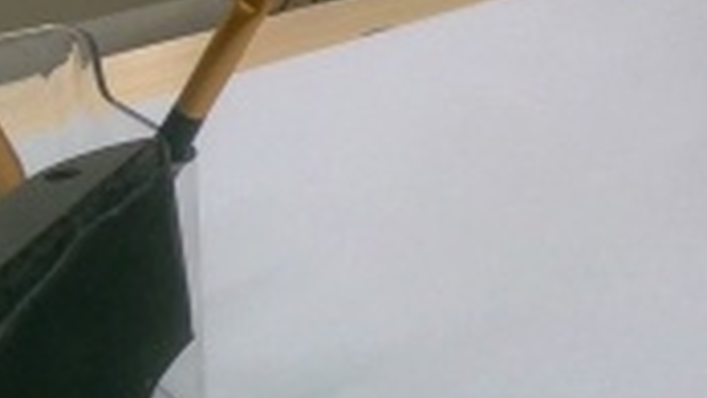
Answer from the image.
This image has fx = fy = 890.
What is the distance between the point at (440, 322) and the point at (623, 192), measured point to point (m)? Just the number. 0.121
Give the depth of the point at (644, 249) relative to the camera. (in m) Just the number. 0.337
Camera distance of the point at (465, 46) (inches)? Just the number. 20.2
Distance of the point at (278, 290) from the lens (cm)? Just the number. 31.6
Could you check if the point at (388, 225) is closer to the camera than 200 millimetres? no
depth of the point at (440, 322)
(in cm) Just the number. 30.0
